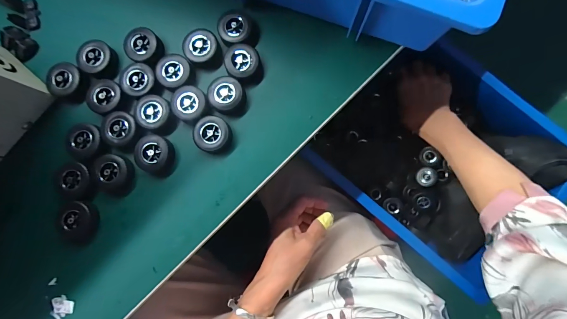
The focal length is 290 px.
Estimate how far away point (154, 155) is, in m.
0.29
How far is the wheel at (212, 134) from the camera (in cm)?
30.3
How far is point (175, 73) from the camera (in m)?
0.30
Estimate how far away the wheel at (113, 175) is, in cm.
30.1
